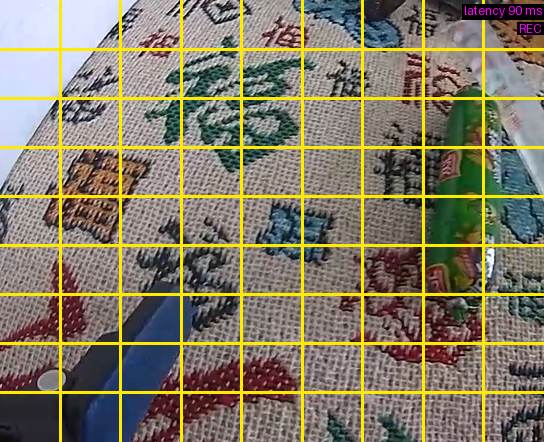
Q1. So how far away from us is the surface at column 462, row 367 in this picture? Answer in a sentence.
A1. Looking through the camera, the surface at column 462, row 367 is about 0.13 meters away.

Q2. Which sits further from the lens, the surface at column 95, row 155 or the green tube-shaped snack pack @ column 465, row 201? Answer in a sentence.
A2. Between the surface at column 95, row 155 and the green tube-shaped snack pack @ column 465, row 201, the one that lies farther from the camera is the surface at column 95, row 155.

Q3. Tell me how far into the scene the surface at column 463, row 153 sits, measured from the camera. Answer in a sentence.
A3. The surface at column 463, row 153 sits 0.14 meters from the camera.

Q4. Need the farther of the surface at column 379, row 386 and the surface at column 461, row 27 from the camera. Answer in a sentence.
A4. Out of the surface at column 379, row 386 and the surface at column 461, row 27, the one further from the camera is the surface at column 461, row 27.

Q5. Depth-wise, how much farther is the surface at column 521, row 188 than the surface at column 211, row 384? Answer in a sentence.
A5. Relative to the surface at column 211, row 384, the surface at column 521, row 188 is further back by 0.04 meters.

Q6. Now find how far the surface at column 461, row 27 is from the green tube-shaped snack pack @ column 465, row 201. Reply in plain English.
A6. Straight-line distance, the green tube-shaped snack pack @ column 465, row 201 to the surface at column 461, row 27: 0.11 meters.

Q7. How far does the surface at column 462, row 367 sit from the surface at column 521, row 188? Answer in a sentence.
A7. As the crow flies, the surface at column 521, row 188 to the surface at column 462, row 367 is 0.08 meters.

